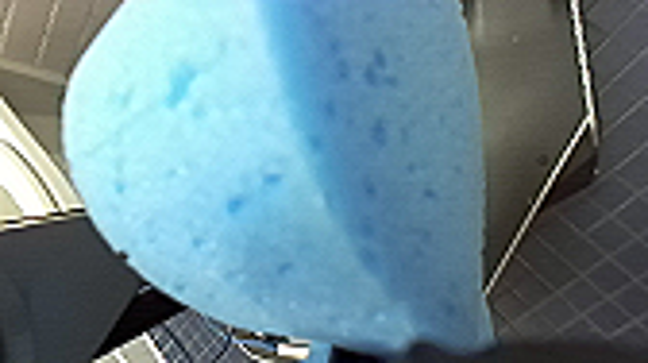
The 3D distance between pixel (534,121) and pixel (557,171) comes to 55 mm.
Relative to the camera, pixel (538,129) sits at a depth of 339 mm.
The vector from pixel (514,133) to pixel (584,83) has a length of 73 mm.
From pixel (538,129) to pixel (561,44) it is 85 mm.
The z-distance from the camera to pixel (561,44) is 330 mm.
From the look of it, pixel (491,75) is 353 mm from the camera.
